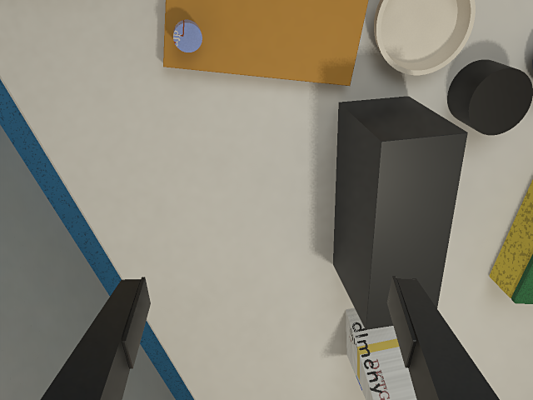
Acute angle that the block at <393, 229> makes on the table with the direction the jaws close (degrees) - 88 degrees
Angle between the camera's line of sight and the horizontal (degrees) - 61 degrees
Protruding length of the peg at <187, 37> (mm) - 14 millimeters
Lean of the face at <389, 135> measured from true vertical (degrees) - 0 degrees
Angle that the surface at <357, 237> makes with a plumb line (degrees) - 0 degrees
